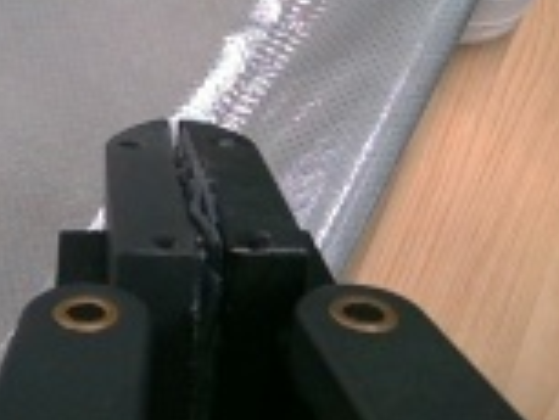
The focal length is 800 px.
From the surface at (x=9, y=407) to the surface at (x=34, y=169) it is 6.2 cm.
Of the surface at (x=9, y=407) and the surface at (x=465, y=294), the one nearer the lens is the surface at (x=9, y=407).
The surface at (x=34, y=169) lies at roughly 11.5 cm from the camera.
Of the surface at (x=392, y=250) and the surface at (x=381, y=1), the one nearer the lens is the surface at (x=381, y=1).
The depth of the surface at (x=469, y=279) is 36.3 cm.
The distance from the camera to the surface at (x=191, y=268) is 8.1 cm.
